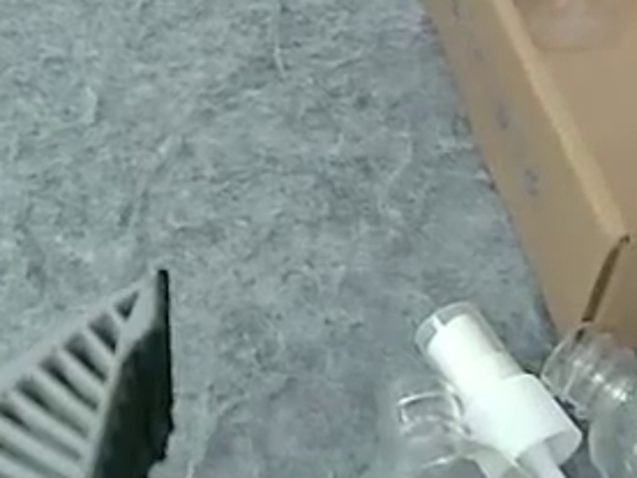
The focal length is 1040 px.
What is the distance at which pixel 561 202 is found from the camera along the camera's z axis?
0.239 meters

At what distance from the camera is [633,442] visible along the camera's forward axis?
23.0 centimetres

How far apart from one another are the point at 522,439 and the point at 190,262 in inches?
3.47

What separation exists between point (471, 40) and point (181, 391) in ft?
0.391

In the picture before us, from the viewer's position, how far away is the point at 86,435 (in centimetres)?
9.7

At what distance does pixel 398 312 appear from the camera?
250 millimetres

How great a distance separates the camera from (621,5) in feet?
1.055

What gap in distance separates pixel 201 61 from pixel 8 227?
7.3 centimetres

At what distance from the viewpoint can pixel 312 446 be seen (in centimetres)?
23.3

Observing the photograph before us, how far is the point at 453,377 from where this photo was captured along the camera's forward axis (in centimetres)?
23.6

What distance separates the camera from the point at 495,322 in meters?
0.248

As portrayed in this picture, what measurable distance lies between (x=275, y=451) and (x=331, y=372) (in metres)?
0.022

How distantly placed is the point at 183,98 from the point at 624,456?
14.4 centimetres

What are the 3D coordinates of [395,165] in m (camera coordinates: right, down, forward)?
(0.020, -0.019, 0.272)

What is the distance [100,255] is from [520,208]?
10.4 cm

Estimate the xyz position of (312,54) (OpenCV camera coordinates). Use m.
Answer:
(-0.002, -0.053, 0.294)

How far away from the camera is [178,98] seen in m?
0.285

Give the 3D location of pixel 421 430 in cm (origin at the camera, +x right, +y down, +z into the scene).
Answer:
(2.2, 4.1, 23.4)
